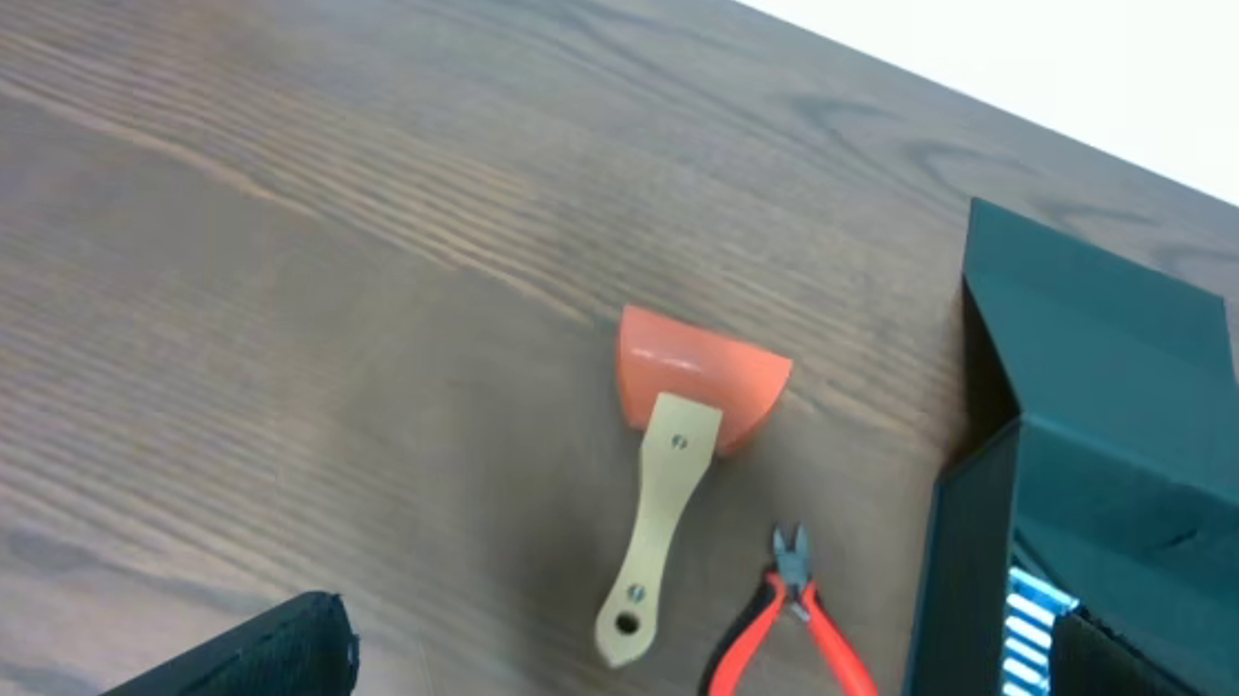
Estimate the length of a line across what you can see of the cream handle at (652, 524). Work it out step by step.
Actual size: about 12.7 cm
Endpoints: (608, 663), (692, 401)
Size in pixels = sqrt((692 - 608)^2 + (663 - 401)^2) = 275 px
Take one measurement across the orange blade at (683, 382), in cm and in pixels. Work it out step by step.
Actual size: about 8.1 cm
Endpoints: (620, 361), (769, 411)
Size in pixels = sqrt((769 - 620)^2 + (411 - 361)^2) = 157 px
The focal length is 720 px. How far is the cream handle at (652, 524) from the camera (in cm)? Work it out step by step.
Depth = focal length * actual size / size in pixels = 720 * 12.7 / 275 = 33.3 cm
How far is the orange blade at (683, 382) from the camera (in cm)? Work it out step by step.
Depth = focal length * actual size / size in pixels = 720 * 8.1 / 157 = 37.1 cm
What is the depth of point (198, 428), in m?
0.313
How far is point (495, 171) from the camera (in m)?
0.427
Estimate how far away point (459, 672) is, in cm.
28.8
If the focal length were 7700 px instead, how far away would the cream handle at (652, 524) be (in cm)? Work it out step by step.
Depth = focal length * actual size / size in pixels = 7700 * 12.7 / 275 = 355.6 cm
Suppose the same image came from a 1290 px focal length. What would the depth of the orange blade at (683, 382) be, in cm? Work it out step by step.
Depth = focal length * actual size / size in pixels = 1290 * 8.1 / 157 = 66.6 cm
